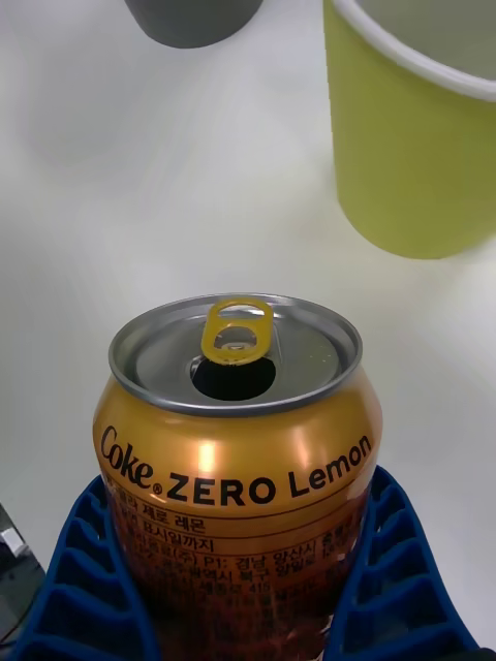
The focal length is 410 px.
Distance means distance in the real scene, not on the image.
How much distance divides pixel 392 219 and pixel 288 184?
13.3 centimetres

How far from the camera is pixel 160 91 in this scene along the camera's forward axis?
44.7 centimetres

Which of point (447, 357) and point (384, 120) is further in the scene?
point (447, 357)

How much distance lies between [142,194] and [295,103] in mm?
184

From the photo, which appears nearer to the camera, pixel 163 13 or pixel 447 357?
pixel 447 357

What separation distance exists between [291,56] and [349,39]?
30.4 cm

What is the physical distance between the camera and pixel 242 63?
1.424 ft

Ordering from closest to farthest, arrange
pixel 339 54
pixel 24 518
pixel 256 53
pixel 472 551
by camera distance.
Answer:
1. pixel 339 54
2. pixel 472 551
3. pixel 24 518
4. pixel 256 53

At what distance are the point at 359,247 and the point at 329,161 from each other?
9.4 cm

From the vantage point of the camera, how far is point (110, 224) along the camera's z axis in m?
0.424

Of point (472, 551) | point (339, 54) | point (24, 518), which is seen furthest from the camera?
point (24, 518)

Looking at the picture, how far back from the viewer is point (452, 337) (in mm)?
348

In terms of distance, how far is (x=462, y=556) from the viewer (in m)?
0.318

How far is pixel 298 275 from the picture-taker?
382 millimetres

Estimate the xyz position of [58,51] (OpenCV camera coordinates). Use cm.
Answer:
(-22.3, -34.0, 48.2)

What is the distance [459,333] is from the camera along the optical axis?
0.348 meters

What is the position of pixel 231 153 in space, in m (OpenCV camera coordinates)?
(-0.012, -0.186, 0.417)

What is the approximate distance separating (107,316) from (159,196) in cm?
13.6

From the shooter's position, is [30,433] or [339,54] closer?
[339,54]

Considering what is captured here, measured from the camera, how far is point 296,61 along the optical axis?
1.384ft

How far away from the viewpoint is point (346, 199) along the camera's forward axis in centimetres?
34.8

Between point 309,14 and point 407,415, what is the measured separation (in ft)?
1.392

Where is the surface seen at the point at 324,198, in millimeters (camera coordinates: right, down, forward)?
(78, -130, 390)
